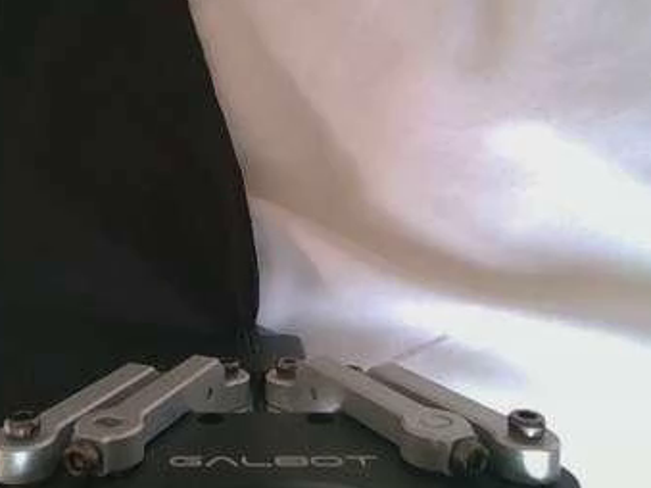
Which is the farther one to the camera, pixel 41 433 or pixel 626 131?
pixel 626 131

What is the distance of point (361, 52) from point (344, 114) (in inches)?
0.78

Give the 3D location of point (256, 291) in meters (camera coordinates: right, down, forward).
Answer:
(-0.020, 0.013, 0.217)

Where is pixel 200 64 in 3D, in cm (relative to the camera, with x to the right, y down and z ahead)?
(-4.2, -6.1, 24.8)

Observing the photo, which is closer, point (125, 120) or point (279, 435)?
point (279, 435)

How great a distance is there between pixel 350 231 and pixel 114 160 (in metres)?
0.086

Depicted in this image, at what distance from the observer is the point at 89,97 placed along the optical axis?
0.255 meters

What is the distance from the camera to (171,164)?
23.8cm

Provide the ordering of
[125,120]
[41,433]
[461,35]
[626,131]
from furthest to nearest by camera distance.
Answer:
1. [125,120]
2. [461,35]
3. [626,131]
4. [41,433]

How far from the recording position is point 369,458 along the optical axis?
5.09 inches

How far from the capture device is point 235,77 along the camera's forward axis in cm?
24.3

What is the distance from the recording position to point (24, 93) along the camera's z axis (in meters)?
0.261

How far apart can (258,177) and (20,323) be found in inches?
3.49

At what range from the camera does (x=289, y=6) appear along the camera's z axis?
0.241 m

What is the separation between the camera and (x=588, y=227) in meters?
0.192

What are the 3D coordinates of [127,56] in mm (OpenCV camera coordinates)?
(-70, -67, 258)

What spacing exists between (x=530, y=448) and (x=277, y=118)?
13.6cm

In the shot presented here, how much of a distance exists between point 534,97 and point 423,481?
116mm

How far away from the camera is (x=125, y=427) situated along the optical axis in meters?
0.124

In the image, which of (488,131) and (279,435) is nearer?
(279,435)

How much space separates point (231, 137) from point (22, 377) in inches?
3.93

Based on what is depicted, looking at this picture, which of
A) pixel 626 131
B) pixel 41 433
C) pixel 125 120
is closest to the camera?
pixel 41 433

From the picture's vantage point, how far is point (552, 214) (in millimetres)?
196
